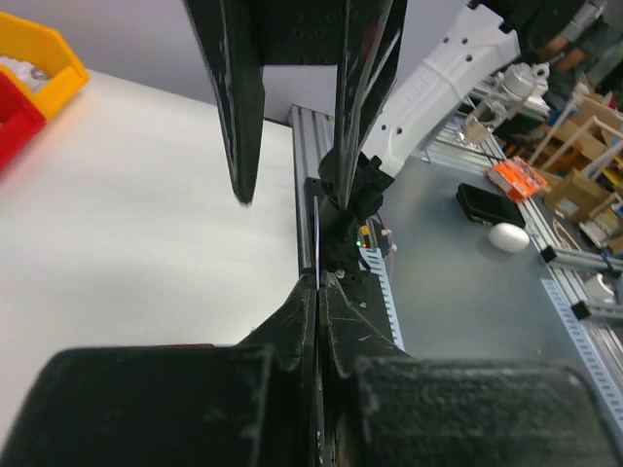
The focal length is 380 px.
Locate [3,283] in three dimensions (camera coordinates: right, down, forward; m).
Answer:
(-0.302, 0.048, 0.363)

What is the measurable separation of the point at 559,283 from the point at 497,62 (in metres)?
0.49

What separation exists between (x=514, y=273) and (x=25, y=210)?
2.415ft

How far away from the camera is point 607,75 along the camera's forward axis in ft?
9.49

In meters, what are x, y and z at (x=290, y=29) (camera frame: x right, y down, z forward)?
(-0.012, -0.092, 0.170)

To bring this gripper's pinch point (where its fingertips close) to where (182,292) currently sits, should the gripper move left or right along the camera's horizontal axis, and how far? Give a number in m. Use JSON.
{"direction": "left", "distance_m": 0.151}

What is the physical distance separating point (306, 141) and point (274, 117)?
0.388 ft

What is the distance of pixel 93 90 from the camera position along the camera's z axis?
0.58m

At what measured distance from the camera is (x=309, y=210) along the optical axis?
582 millimetres

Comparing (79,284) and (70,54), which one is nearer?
(79,284)

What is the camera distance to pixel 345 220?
1.685ft

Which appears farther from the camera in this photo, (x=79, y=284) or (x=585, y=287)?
(x=585, y=287)

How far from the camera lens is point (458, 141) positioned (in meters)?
0.96

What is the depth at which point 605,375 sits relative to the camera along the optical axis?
0.59 meters

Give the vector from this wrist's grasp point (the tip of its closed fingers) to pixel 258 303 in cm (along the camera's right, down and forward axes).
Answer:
(-7.0, 6.3, 30.5)

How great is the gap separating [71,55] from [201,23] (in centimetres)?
53.4

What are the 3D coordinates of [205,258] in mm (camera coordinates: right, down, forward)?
(-136, 30, 466)

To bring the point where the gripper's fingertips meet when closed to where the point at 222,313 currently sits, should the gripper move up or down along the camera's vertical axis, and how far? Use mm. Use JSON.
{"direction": "down", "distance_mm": 71}

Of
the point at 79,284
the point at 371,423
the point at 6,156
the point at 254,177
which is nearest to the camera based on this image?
the point at 371,423

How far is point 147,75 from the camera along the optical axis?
0.68 meters

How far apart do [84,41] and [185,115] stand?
0.21m

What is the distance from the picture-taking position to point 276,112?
77.3cm

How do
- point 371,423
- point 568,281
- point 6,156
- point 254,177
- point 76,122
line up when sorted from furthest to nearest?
1. point 568,281
2. point 76,122
3. point 6,156
4. point 254,177
5. point 371,423

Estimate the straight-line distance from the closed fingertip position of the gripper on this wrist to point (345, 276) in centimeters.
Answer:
37.0

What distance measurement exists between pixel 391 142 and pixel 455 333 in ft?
0.94

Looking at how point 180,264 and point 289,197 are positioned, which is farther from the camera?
point 289,197

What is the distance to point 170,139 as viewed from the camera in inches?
22.69
